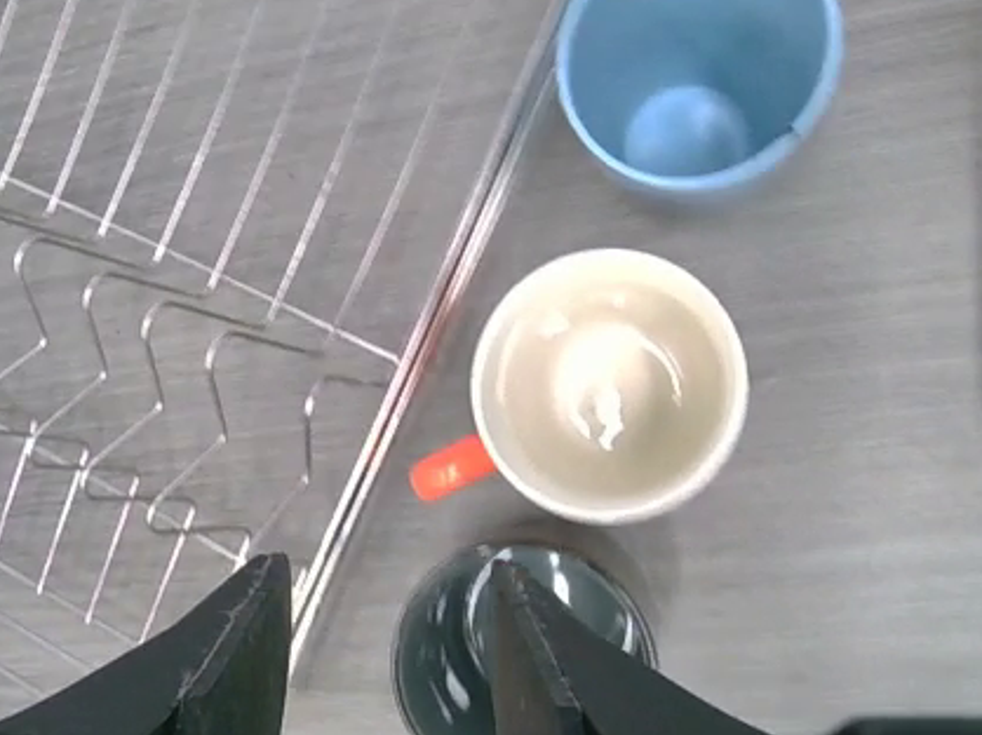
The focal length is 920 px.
From the lens, the light blue mug is about 33 cm away.
Horizontally, the light blue mug is offset from the gripper to the right.
Along the tool axis, the dish rack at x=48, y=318 sits beyond the tool tip by 26 cm.
